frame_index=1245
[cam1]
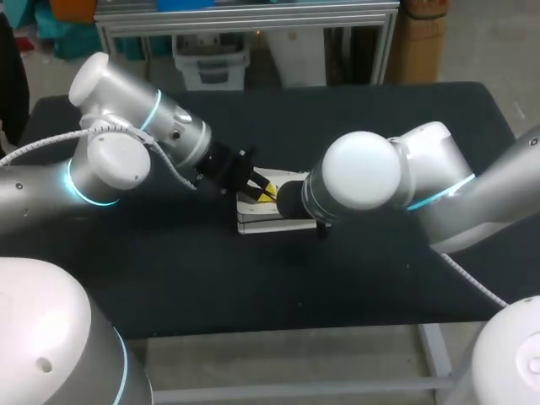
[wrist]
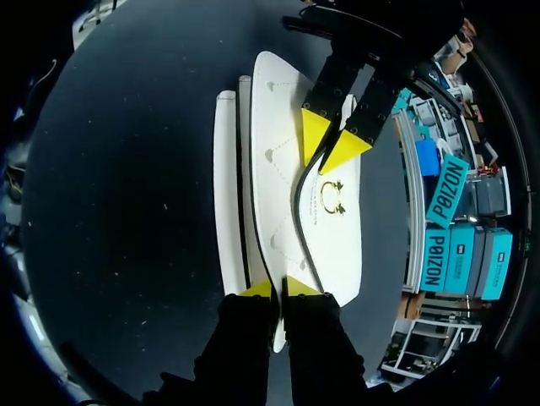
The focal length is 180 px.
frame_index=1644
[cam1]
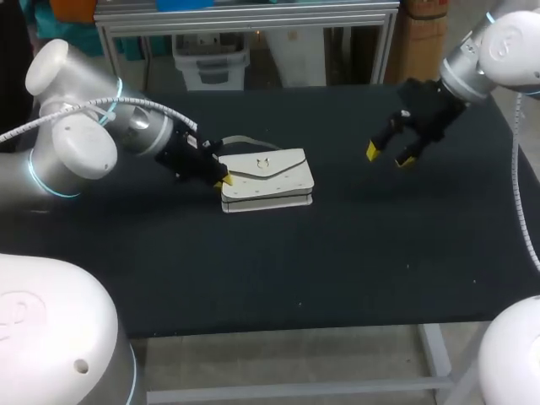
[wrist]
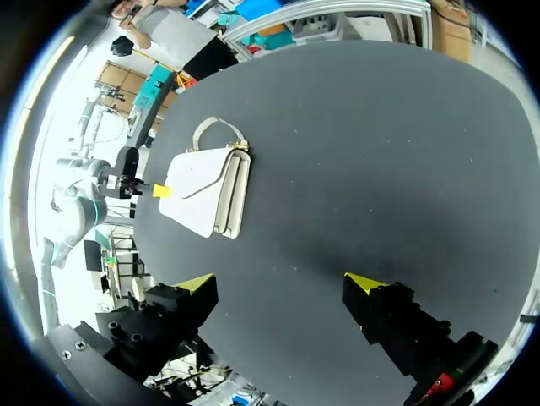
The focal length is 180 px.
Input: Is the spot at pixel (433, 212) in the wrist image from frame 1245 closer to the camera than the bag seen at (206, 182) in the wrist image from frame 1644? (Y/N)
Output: N
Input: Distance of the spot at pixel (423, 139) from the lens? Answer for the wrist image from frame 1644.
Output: 15.1 centimeters
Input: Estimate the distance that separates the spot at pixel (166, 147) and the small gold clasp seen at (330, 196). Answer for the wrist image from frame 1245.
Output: 13.2 centimeters
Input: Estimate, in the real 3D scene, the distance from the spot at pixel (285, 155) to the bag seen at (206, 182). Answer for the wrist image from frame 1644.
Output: 12.1 centimeters
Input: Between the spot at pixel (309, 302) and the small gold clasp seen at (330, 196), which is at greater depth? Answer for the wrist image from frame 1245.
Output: the small gold clasp seen at (330, 196)
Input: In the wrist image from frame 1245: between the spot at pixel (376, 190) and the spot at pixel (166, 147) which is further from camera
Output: the spot at pixel (376, 190)
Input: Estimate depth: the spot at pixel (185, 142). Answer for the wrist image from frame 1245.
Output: 11.2 centimeters
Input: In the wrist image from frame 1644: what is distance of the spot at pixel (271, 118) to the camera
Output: 27.0 centimeters
